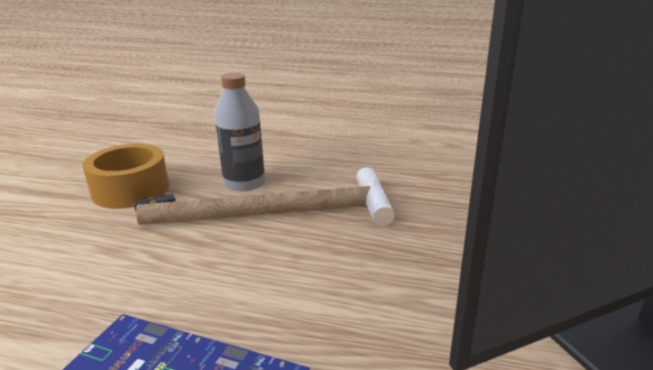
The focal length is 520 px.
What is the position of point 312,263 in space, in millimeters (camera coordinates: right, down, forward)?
(-15, 86, 573)

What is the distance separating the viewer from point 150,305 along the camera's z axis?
519 millimetres

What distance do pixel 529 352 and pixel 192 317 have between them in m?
0.31

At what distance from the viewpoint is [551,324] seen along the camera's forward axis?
1.144 ft

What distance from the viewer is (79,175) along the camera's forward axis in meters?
0.78

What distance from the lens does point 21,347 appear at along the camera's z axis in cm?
47.3

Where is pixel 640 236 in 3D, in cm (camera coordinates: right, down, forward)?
(21.2, 3.5, 34.6)

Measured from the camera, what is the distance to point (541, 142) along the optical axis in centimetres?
27.0

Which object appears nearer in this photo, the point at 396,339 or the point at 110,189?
the point at 396,339

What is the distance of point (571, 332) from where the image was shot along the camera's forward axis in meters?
0.46

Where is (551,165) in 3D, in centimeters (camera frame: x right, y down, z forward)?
(12.2, -1.0, 28.0)

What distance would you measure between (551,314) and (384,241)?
0.28m

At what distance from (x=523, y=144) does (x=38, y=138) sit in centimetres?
87.4

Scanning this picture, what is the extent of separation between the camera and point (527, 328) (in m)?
0.34

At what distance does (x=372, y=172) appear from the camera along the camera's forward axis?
0.71m

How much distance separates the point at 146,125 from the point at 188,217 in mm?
371

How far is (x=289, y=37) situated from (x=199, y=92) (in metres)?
0.54

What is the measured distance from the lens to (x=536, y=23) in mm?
235

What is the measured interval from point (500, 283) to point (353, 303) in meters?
0.23
